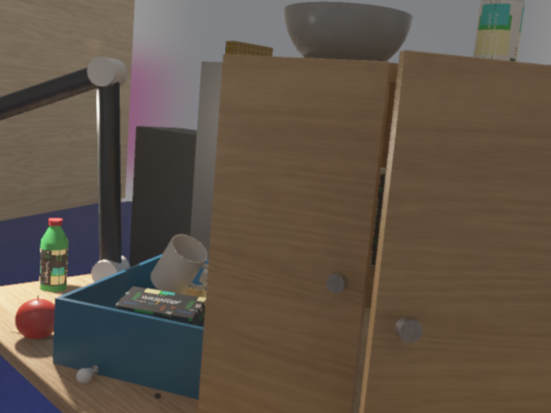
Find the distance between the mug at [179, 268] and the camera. about 1192 mm
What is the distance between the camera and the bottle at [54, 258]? about 1437 mm
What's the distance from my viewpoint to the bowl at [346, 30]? about 802 mm
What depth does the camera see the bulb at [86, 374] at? about 1004 mm
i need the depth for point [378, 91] about 725 mm
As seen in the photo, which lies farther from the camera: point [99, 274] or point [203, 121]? point [203, 121]
